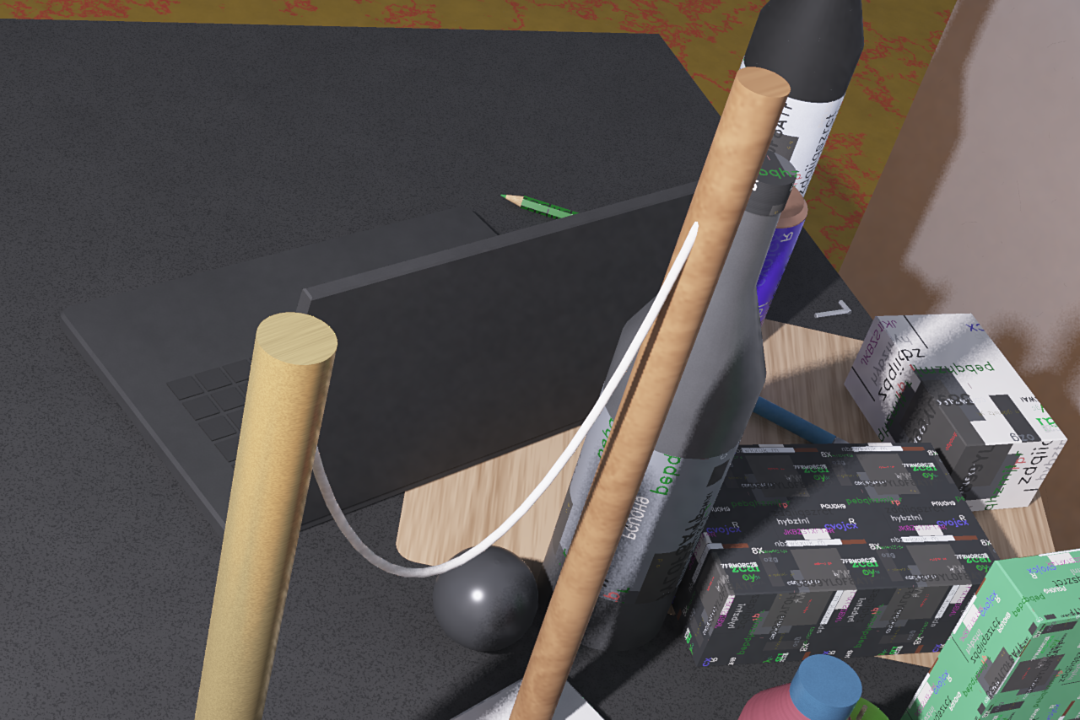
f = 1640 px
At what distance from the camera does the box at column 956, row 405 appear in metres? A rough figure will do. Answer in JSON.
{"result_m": 1.05}

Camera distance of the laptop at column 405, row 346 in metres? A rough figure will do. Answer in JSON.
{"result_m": 0.84}

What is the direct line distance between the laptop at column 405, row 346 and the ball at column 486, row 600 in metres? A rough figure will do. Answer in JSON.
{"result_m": 0.14}

